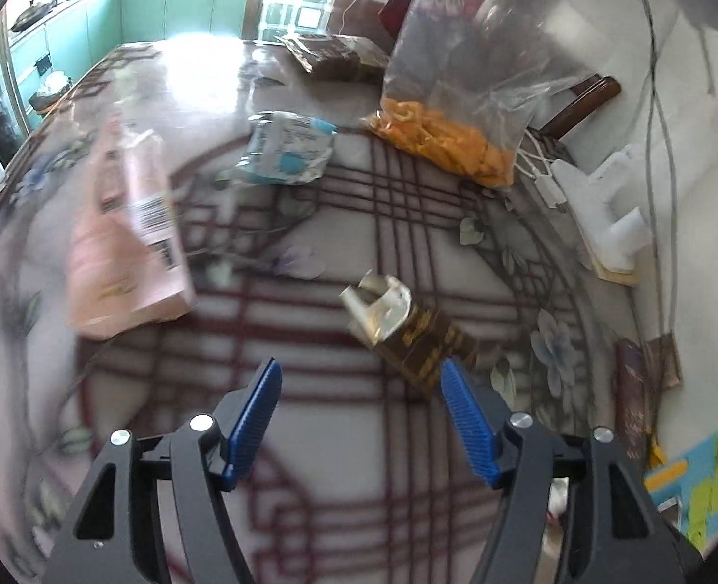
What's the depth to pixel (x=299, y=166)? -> 21.0 cm
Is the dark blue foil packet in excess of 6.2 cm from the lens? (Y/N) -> dark blue foil packet not found
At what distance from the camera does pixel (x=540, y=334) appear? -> 23.7 cm
